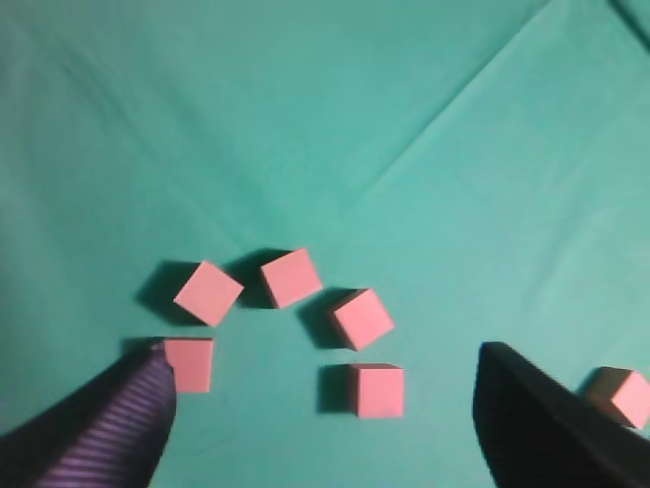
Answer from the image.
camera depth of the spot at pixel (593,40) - 17 in
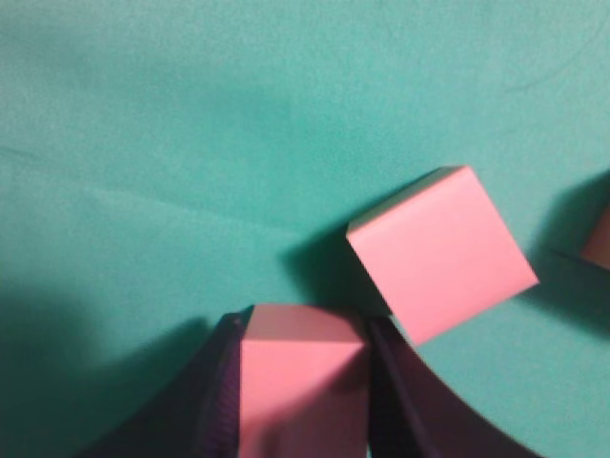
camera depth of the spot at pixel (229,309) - 6 in
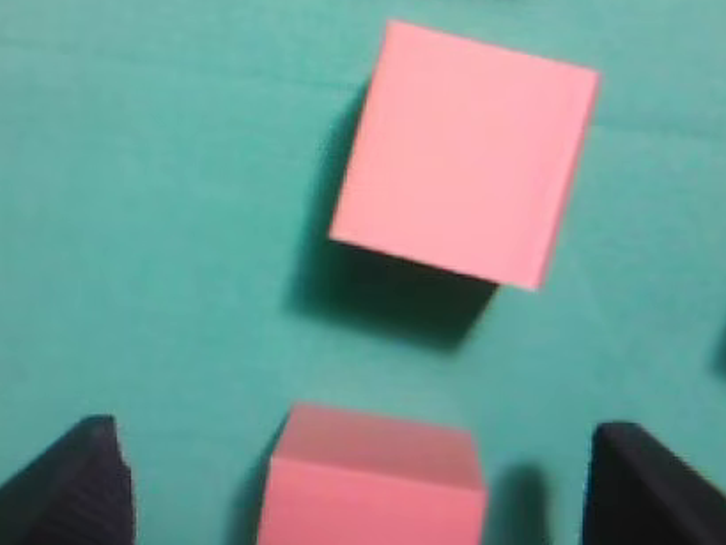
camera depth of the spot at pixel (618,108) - 6 in
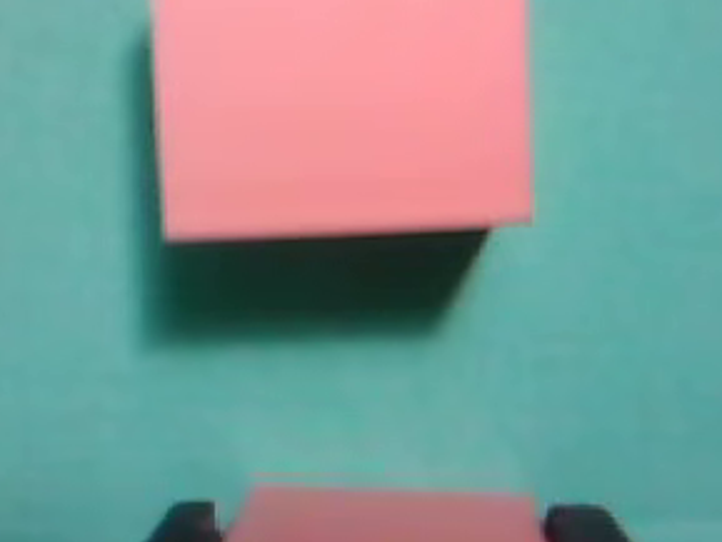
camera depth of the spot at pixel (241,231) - 4 in
